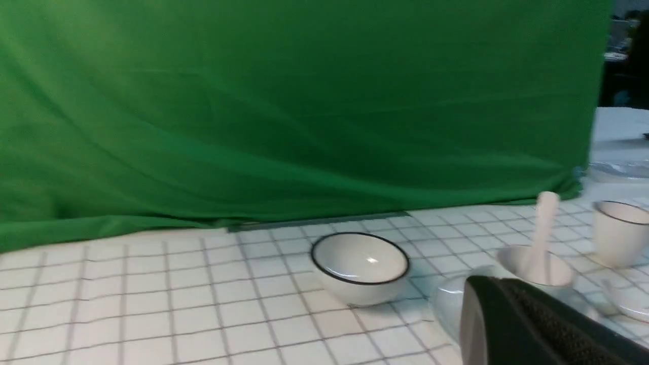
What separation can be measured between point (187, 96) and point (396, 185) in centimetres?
35.1

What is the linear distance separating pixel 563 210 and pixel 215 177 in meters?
0.608

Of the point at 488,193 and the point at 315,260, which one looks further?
the point at 488,193

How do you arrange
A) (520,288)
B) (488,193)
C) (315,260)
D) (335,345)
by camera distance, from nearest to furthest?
(520,288)
(335,345)
(315,260)
(488,193)

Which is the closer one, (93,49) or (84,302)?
(84,302)

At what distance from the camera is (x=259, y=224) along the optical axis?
67.5cm

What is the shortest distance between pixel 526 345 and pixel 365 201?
0.643 m

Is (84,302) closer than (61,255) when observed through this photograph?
Yes

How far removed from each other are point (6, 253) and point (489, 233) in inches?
25.84

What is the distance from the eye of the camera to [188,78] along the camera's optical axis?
59.6 centimetres

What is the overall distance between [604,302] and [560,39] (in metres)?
0.437

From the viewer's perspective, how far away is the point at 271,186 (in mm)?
672

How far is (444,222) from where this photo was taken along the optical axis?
0.732m

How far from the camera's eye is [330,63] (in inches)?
25.42

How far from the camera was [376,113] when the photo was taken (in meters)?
0.697

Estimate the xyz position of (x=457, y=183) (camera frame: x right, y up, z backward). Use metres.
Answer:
(0.225, 0.008, -0.786)

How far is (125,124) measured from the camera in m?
0.591

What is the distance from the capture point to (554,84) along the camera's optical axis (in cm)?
78.7

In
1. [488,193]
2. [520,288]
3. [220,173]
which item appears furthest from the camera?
[488,193]

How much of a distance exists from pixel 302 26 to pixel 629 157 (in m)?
0.990

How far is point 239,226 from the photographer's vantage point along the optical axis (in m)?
0.664

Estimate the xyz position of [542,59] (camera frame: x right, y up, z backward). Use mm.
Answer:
(356, 213, -760)

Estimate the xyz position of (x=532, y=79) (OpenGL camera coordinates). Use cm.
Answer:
(34.4, 18.1, -76.8)
